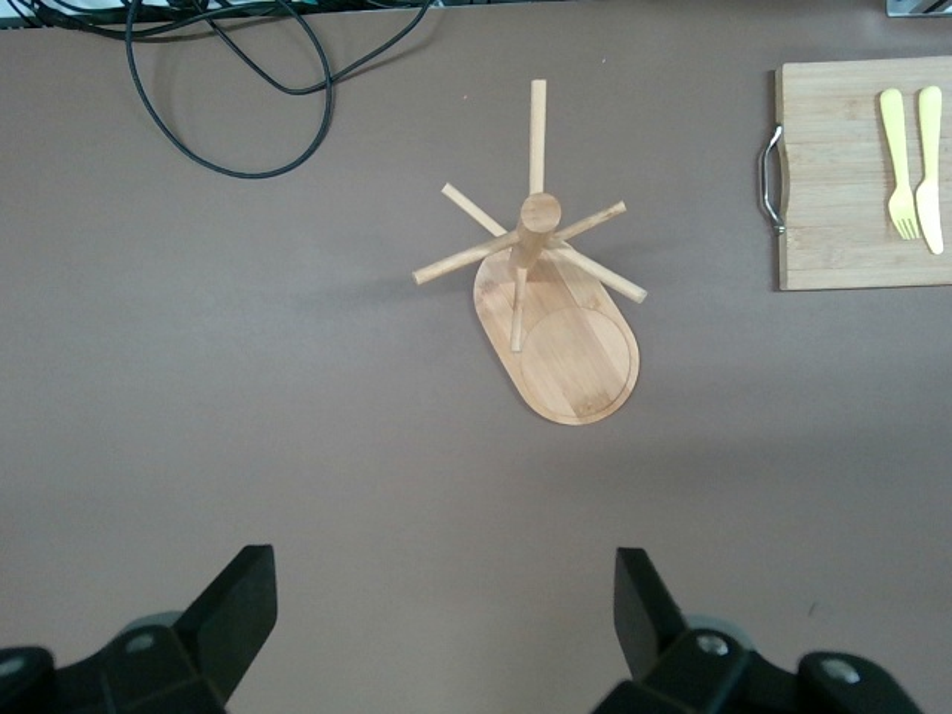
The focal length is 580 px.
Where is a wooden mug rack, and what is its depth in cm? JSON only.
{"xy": [548, 290], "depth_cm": 62.2}
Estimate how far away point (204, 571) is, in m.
0.65
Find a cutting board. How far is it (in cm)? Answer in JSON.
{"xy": [862, 171], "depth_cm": 60.7}
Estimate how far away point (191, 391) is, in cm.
64.0
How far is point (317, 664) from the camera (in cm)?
65.1
